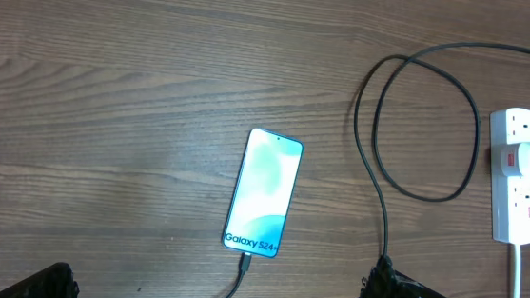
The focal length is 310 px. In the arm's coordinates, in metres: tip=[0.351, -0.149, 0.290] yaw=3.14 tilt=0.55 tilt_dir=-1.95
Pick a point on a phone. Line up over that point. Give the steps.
Phone: pixel (254, 228)
Where the gripper would land: (171, 210)
Error right in the image: about 0.105 m
Error up in the image: about -0.023 m
Image right, in the arm's axes = (cos(yaw), sin(yaw)) = (cos(3.14), sin(3.14)) = (-1.000, 0.002)
Image up, in the arm's axes = (-sin(yaw), cos(yaw)) = (-0.002, -1.000)
Move = error right * image right + error up * image up = 0.105 * (-1.000, 0.002) + (-0.023) * (-0.002, -1.000) = (-0.105, 0.023) m
New position = tip + move = (0.351, -0.149) + (-0.105, 0.023) = (0.246, -0.126) m
Length of the move = sqrt((-0.105)^2 + 0.023^2) = 0.107 m
Already lined up (within 0.02 m)? 0.107 >= 0.02, so no
